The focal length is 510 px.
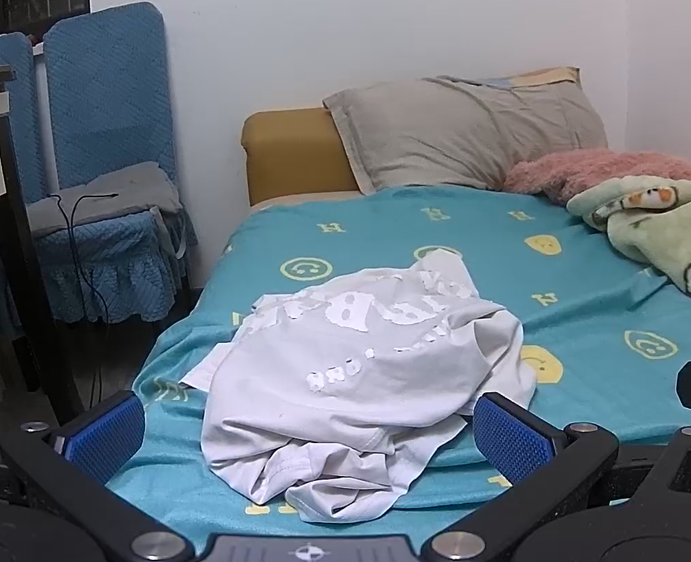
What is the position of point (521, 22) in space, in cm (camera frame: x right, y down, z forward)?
(48.7, -69.5, 120.8)

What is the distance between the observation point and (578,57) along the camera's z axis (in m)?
1.247

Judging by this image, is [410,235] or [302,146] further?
[302,146]

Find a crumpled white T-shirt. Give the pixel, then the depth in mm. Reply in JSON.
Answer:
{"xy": [361, 379], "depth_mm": 382}

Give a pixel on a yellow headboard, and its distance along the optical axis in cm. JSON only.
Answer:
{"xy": [292, 152], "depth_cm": 117.7}

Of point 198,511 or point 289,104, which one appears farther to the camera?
point 289,104

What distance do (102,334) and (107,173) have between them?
0.437 meters

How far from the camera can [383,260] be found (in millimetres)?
758

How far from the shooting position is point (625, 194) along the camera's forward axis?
77.4 centimetres

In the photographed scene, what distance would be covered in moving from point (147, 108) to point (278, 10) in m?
0.434

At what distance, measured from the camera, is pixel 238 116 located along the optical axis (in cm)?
128.8

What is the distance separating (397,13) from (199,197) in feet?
2.416

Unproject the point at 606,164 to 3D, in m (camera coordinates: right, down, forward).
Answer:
(0.507, -0.221, 0.880)

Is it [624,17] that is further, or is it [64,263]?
[624,17]

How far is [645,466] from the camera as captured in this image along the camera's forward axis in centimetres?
8.4

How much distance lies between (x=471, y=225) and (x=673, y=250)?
1.209ft

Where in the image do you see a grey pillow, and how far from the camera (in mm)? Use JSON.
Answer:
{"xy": [471, 132], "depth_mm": 1101}

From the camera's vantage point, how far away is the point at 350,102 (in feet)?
3.767

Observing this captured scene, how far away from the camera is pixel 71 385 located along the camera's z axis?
83.8 cm

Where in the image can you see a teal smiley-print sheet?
(580, 290)

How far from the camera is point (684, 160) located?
82.3 cm
